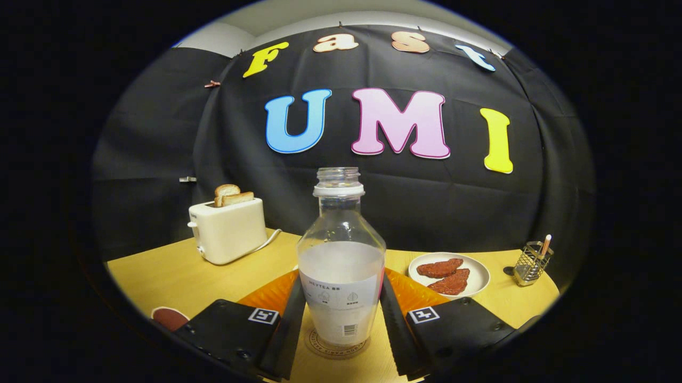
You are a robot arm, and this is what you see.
Out of the spot at 195,206 and the spot at 319,166, closest to the camera is the spot at 195,206.
The range from the camera to the spot at 352,144 is 58.0 cm.
The z-distance from the camera to the spot at 240,166 is 72.7 cm.
